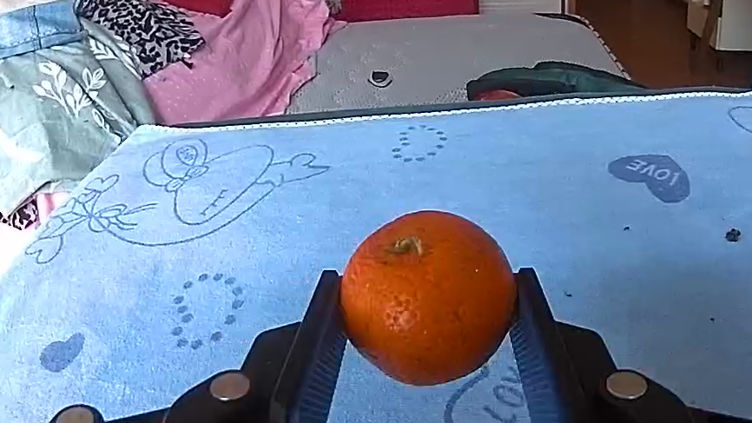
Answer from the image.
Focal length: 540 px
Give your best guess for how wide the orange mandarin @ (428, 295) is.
0.036 metres.
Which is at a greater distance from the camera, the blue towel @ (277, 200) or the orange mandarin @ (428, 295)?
The blue towel.
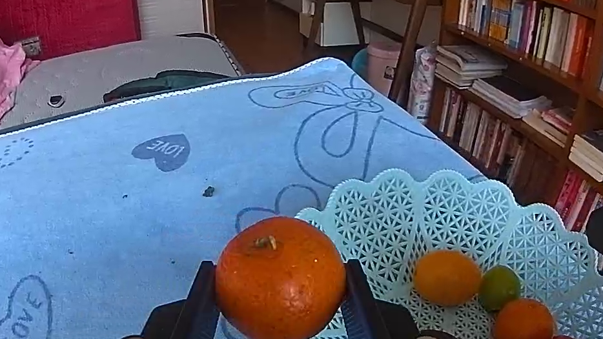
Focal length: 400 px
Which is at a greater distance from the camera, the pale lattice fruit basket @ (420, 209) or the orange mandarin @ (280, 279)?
The pale lattice fruit basket.
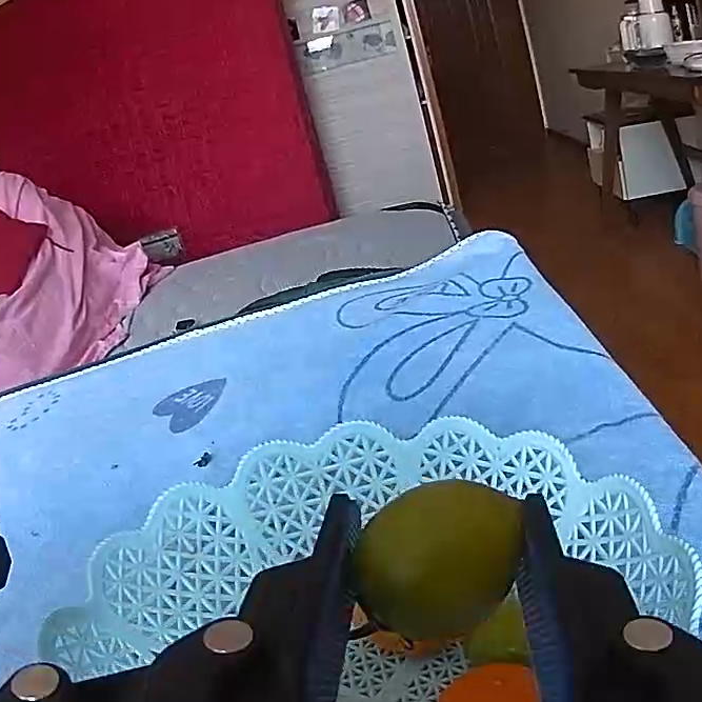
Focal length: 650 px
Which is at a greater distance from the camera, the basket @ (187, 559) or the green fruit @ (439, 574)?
The basket.
